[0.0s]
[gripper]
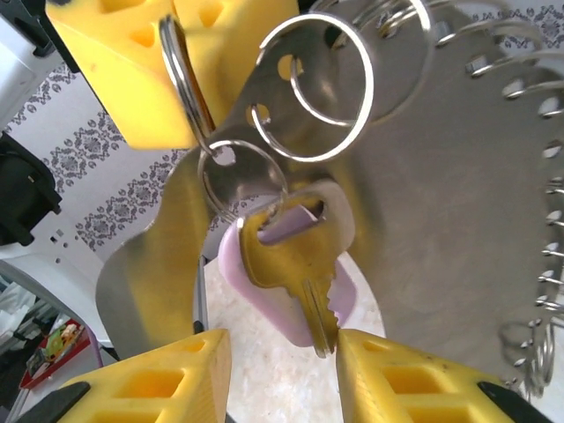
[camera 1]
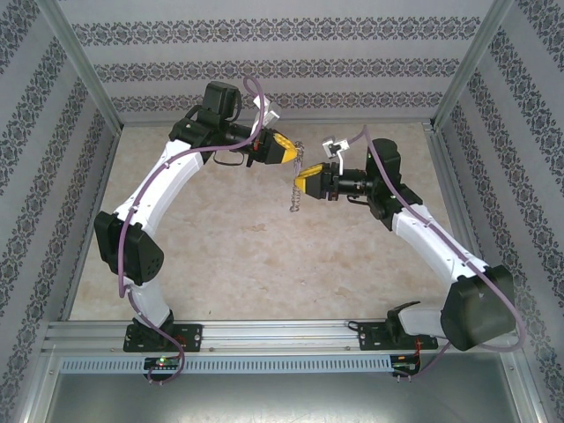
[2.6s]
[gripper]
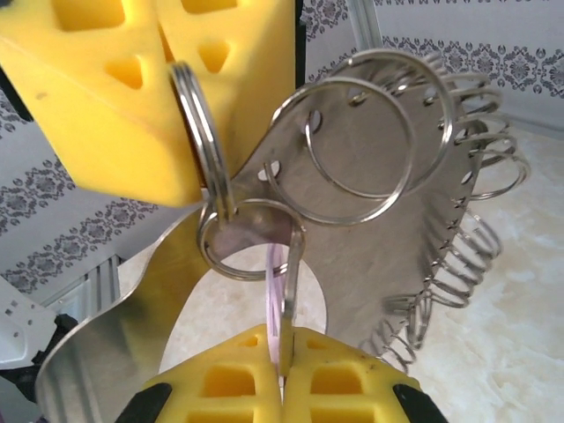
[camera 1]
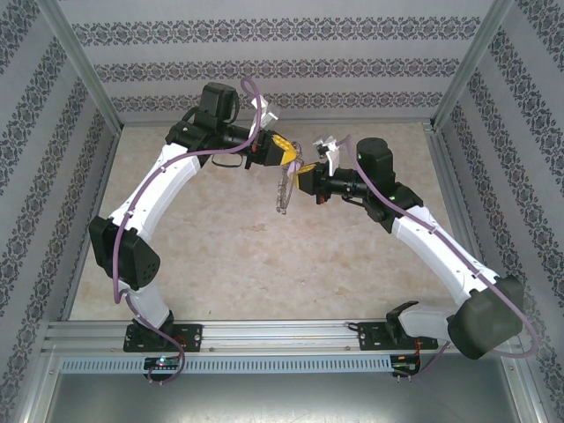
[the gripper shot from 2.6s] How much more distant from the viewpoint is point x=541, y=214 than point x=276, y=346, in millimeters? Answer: 347 millimeters.
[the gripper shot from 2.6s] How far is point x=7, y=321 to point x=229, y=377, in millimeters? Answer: 405 millimeters.
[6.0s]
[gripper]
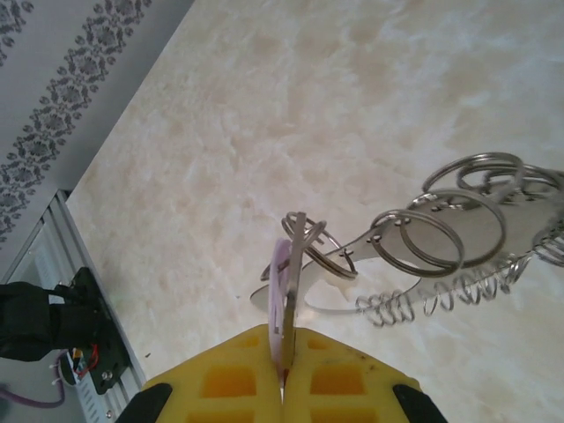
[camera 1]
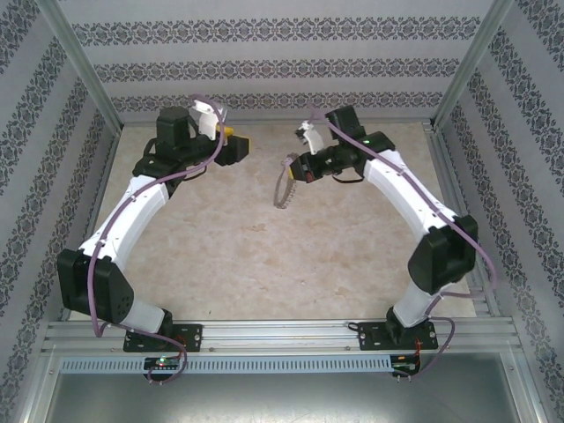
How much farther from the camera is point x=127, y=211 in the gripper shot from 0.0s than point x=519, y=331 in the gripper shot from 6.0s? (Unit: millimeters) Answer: 484 millimeters.
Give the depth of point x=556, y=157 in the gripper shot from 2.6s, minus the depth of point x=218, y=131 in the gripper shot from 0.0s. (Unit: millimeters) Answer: 409 millimeters.
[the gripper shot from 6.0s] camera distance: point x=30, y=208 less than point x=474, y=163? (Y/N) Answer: N.
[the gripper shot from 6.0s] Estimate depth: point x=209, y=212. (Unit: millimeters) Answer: 454 millimeters.
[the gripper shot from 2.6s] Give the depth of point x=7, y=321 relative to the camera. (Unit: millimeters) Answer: 358 millimeters.
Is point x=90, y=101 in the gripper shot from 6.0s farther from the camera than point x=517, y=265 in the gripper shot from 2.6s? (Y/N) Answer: Y.
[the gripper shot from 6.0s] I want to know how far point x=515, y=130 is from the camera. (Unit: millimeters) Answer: 288 millimeters.
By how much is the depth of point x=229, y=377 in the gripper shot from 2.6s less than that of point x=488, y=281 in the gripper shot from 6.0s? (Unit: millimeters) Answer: 201 millimeters.
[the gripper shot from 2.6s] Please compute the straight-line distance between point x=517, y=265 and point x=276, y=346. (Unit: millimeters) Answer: 416 millimeters.
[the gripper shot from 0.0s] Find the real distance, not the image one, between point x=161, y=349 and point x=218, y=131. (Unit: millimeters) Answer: 51 millimeters.
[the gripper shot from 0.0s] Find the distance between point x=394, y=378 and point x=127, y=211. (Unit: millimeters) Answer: 759 millimeters.
